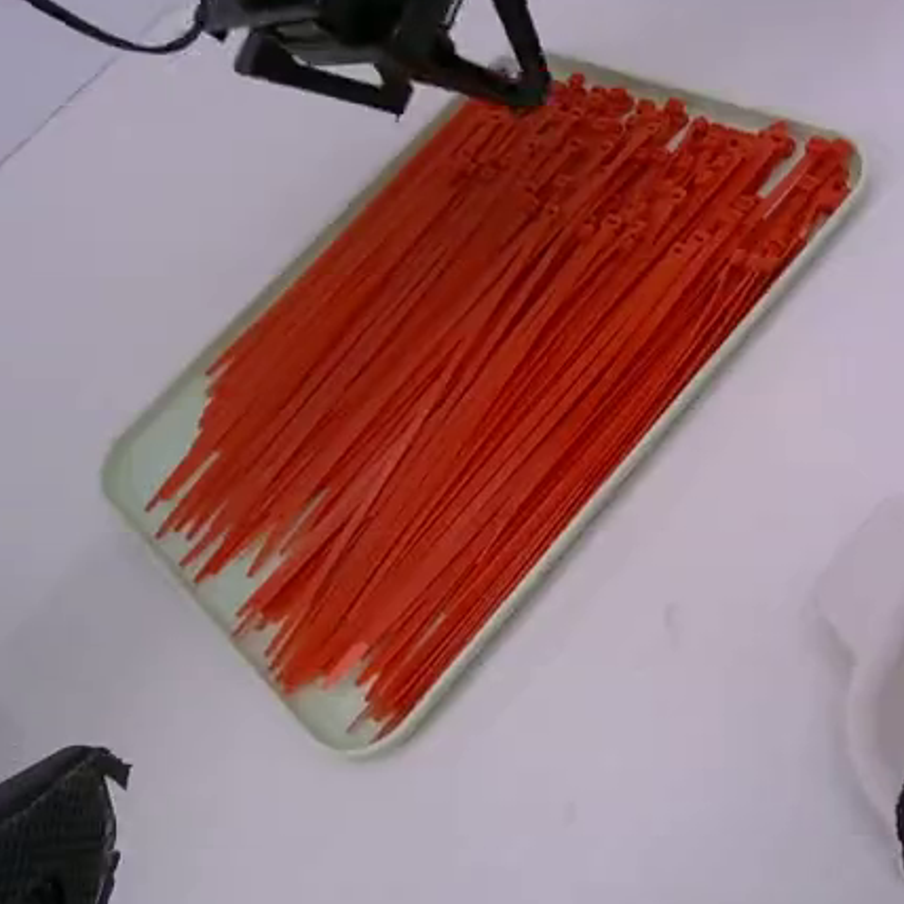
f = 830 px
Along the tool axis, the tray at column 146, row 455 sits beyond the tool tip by 13.9 inches.
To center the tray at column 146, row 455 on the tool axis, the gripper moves 8.1 inches to the left and 4.5 inches down.
